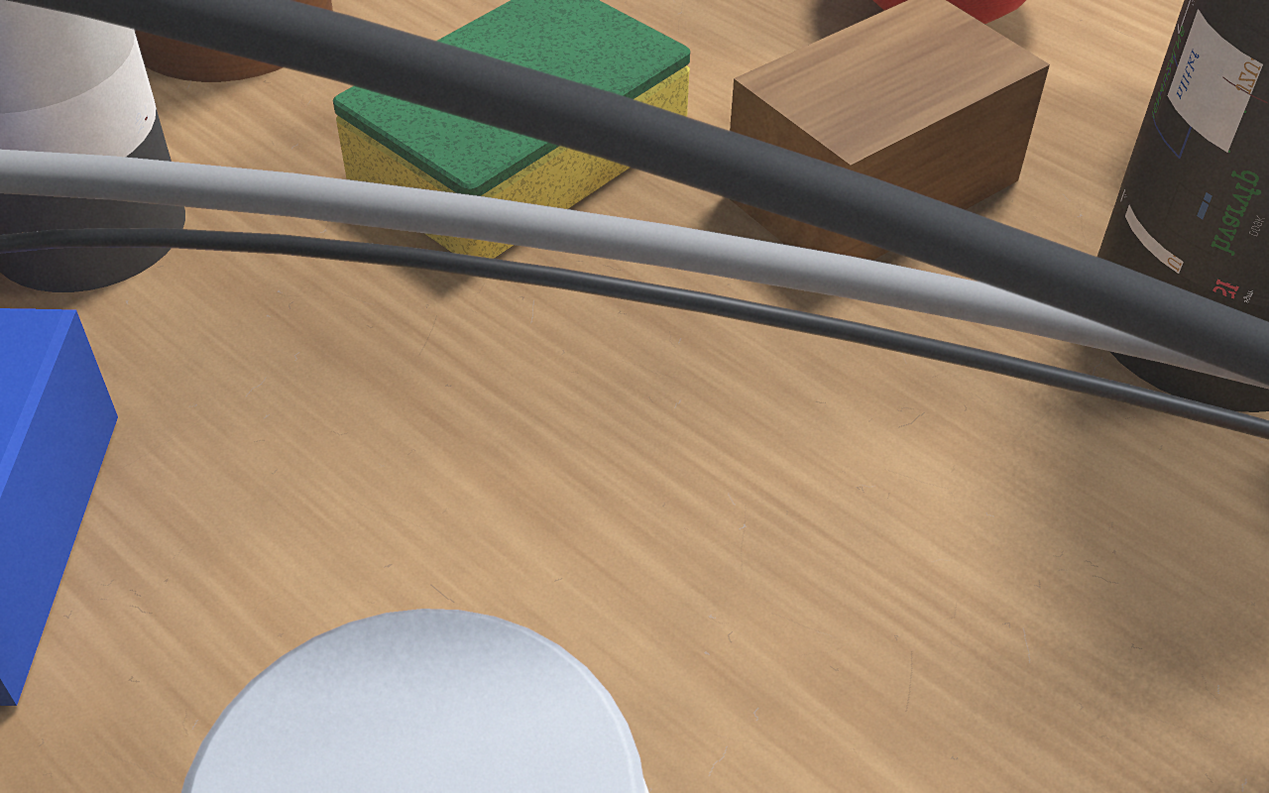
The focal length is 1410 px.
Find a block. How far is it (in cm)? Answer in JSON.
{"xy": [897, 110], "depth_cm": 41.4}
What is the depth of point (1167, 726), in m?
0.33
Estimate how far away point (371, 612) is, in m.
0.35
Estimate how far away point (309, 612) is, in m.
0.35
